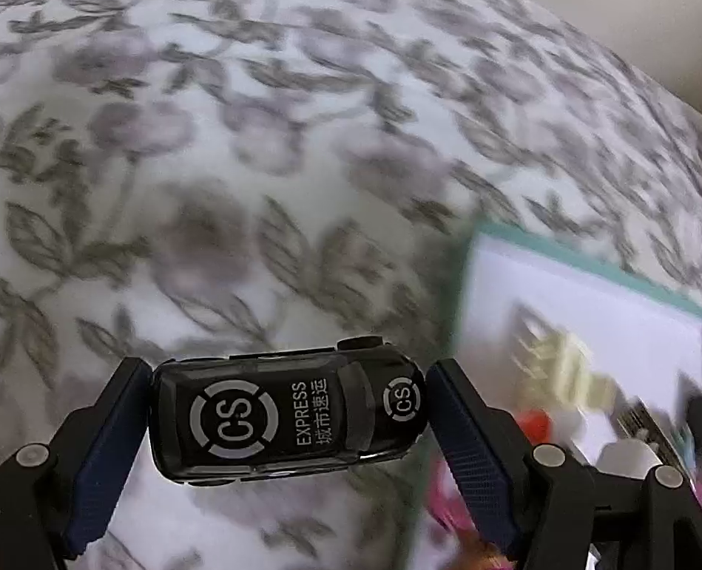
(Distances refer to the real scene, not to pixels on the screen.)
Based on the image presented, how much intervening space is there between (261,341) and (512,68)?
30.8 cm

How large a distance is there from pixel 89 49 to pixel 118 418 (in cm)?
27.6

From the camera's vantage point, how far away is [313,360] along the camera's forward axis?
109 millimetres

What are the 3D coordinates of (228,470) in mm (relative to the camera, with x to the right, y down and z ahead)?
(-28, 45, 99)

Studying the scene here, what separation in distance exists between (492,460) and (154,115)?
260mm

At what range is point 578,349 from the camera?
0.24 metres

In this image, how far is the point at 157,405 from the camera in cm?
9.8

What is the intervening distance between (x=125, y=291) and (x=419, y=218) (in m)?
0.17

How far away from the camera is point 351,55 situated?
28.8 cm

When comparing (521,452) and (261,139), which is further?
(261,139)

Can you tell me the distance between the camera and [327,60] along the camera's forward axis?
28.4 centimetres

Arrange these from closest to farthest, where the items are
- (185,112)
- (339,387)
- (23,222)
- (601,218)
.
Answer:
(339,387) < (23,222) < (185,112) < (601,218)

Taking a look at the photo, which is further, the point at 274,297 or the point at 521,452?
the point at 274,297

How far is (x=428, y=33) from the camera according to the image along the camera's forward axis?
33.1 centimetres

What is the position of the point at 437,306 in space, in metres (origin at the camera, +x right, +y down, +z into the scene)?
(0.050, 0.013, 0.258)

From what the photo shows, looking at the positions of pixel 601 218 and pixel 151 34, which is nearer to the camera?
pixel 151 34

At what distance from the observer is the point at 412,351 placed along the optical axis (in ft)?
0.81

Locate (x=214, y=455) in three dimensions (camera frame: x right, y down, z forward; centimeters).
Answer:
(-3.0, 4.0, 9.7)

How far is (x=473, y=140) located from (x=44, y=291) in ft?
0.93

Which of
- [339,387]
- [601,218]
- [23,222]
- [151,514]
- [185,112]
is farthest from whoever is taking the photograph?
[601,218]

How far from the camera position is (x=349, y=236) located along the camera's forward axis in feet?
0.84

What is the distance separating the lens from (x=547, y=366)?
0.784ft

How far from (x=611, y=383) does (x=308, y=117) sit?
0.25 m
